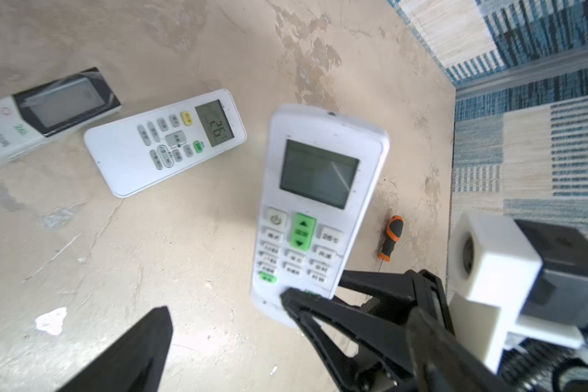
Along the gripper's own axes, the white remote seen at x=145, y=147 is offset from the fingertips by 4.5 inches left, 0.7 inches up and 5.3 inches forward.
Lining my fingers up with the orange-and-black screwdriver takes a sideways move of 7.5 inches right.
In the pointing direction, the distance still to close between the jaws and the orange-and-black screwdriver is 11.3 inches.
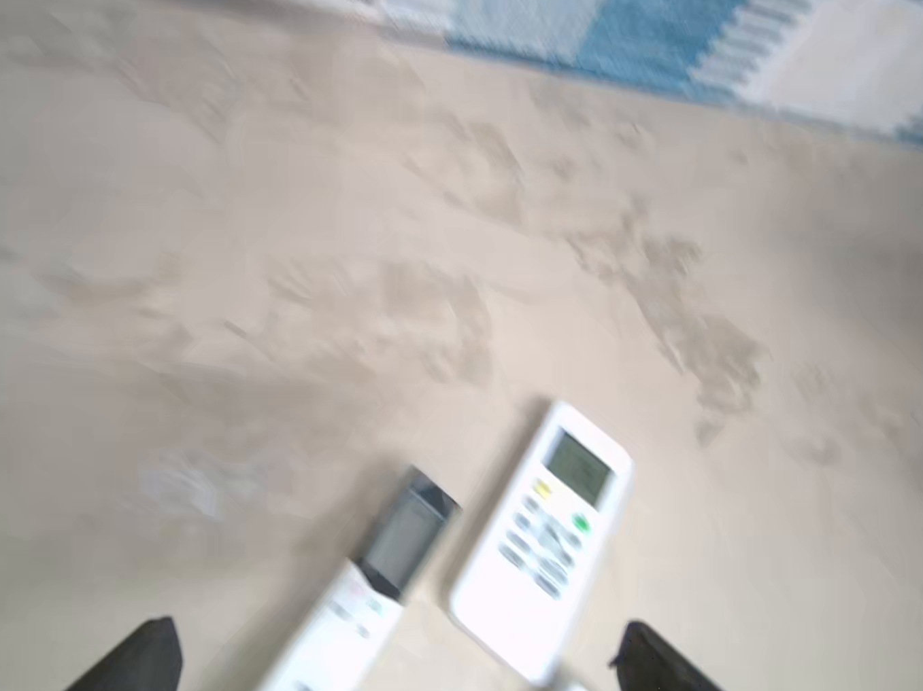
Lining my fingers up with the white remote seen at x=526, y=576 takes a sideways move of 2.6 inches right.
In the pointing direction, the distance still to close between the jaws and the white remote seen at x=526, y=576 is 3.8 inches.
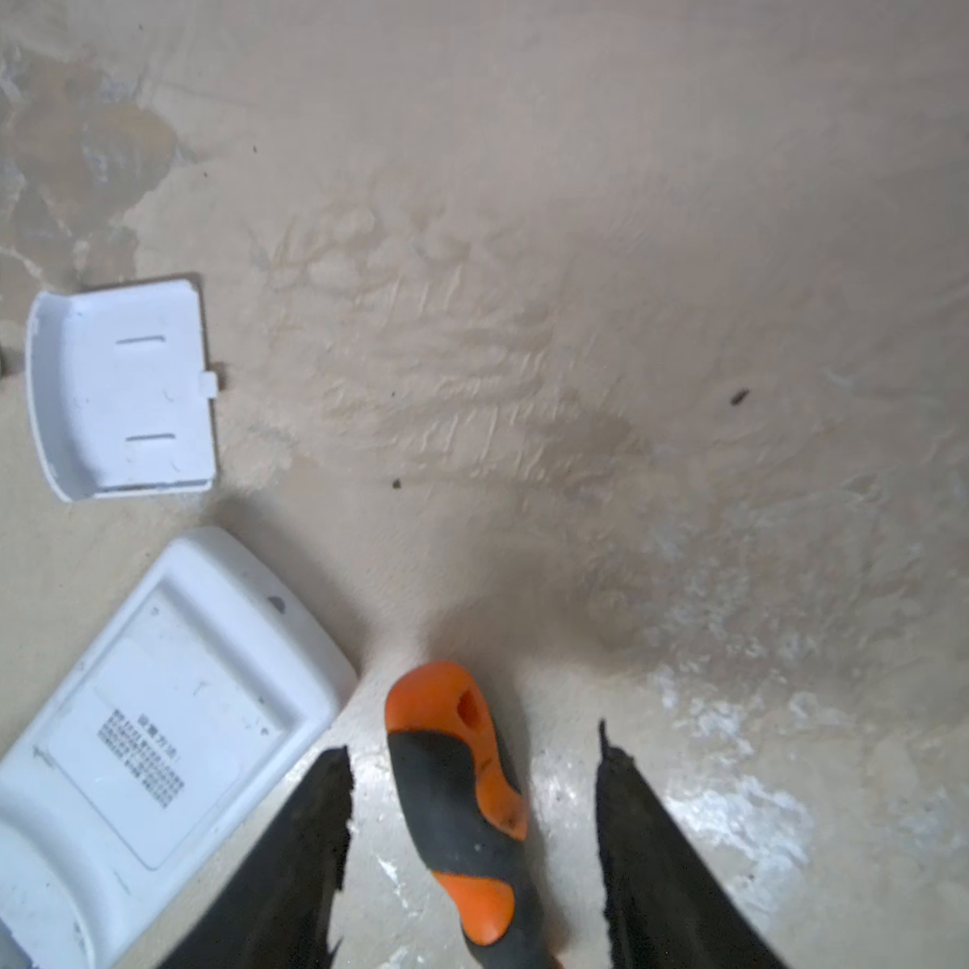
In the pointing direction, the distance still to close between the jaws and the orange-and-black screwdriver handle is 0.4 inches.
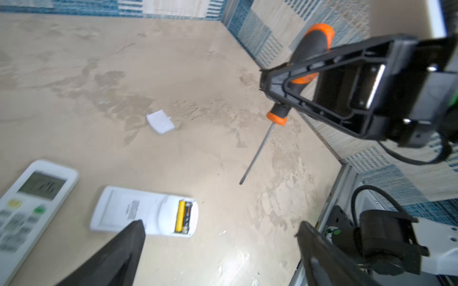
In the pointing direction, the distance still to close between the jaws and the small white plastic cover seen at x=158, y=119 is 10.1 inches.
